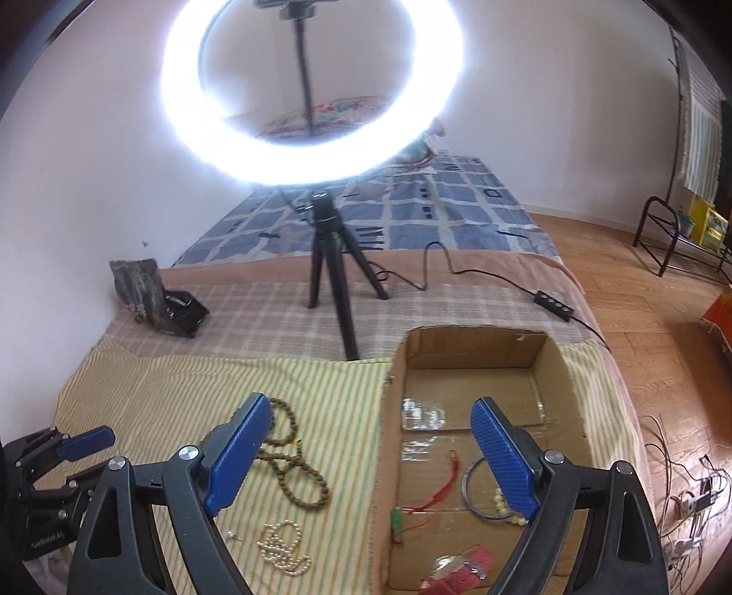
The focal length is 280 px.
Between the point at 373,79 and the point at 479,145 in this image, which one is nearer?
the point at 373,79

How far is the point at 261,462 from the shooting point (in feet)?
0.829

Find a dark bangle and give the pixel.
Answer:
[476,496]

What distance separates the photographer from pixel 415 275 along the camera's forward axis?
0.460 metres

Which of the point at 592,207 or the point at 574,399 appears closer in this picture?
the point at 574,399

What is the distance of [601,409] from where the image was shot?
9.24 inches

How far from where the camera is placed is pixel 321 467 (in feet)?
0.808

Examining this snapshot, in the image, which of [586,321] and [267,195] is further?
[267,195]

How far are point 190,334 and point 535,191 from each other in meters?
1.752

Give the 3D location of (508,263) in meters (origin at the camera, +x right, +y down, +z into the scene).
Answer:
(0.255, -0.100, 0.462)

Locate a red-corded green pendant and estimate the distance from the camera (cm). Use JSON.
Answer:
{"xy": [396, 519], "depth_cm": 19.0}

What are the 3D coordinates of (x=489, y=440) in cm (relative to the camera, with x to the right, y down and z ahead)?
(4.5, 4.5, 9.0)

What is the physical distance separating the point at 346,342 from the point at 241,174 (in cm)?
22.6

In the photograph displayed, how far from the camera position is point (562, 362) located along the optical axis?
22.9 cm

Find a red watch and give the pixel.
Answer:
(461,573)

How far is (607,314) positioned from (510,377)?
88.6 cm

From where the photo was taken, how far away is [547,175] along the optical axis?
4.033 feet

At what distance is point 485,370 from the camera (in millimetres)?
300

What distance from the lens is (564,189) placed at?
4.104ft

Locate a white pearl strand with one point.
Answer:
[281, 548]

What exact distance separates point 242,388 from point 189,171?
2.520 feet
